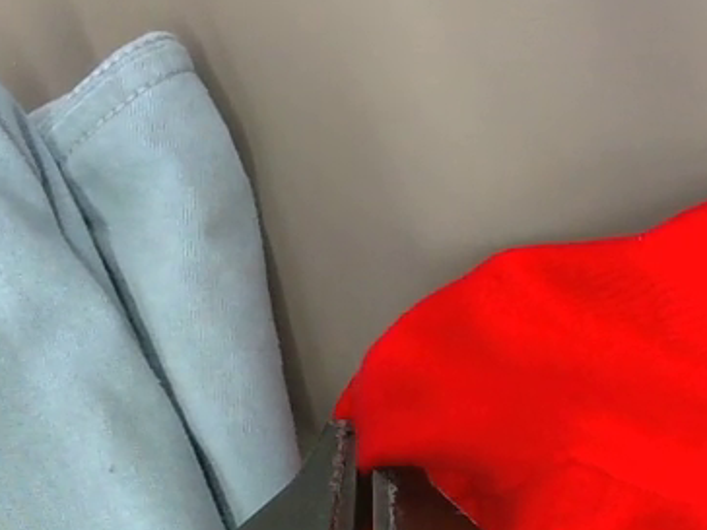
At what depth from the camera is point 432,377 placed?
0.139 m

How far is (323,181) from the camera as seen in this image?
0.528 ft

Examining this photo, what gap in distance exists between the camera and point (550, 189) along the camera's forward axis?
14.4 centimetres

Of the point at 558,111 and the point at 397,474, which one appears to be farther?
the point at 558,111

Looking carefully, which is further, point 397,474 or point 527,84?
point 527,84

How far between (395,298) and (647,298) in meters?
0.050

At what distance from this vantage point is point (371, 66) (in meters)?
0.155

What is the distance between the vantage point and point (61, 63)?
0.184 meters

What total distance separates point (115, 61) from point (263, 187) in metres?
0.038

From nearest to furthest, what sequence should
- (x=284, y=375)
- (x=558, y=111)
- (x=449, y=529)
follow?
(x=449, y=529), (x=558, y=111), (x=284, y=375)

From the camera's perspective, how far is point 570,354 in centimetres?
13.4

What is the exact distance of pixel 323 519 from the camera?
91 millimetres

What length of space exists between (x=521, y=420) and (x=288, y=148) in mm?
74

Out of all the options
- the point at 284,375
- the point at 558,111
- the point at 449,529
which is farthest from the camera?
the point at 284,375

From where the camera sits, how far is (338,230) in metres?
0.161

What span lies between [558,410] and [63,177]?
10.8 centimetres

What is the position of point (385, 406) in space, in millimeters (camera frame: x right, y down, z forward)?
(6, 27, 140)

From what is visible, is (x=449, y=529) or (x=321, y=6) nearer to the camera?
(x=449, y=529)

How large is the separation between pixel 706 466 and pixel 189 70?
0.411 ft

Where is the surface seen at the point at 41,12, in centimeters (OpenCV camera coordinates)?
(-7.3, -5.9, 18.5)

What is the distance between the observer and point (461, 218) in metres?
0.151

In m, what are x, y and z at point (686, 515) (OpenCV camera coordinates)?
(0.060, 0.045, 0.132)
